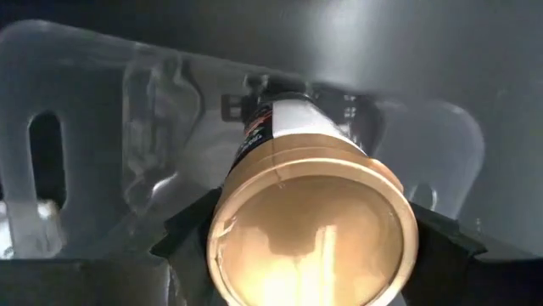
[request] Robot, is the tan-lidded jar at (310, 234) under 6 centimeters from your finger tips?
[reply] Yes.
